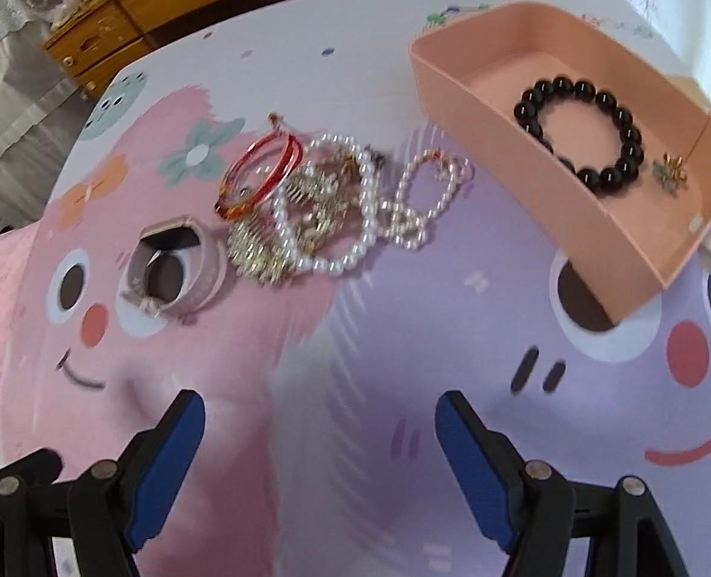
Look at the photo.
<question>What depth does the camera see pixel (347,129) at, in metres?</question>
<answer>0.218 metres from the camera.</answer>
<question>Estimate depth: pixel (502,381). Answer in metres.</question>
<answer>Roughly 0.148 metres from the viewpoint.</answer>
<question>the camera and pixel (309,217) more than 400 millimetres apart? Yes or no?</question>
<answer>no</answer>
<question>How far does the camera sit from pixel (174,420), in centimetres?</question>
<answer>I'd estimate 9.0 centimetres.</answer>
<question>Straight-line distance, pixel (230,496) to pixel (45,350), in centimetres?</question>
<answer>Best guess: 21.4 centimetres.</answer>
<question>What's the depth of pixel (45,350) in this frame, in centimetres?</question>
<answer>22.2 centimetres.</answer>
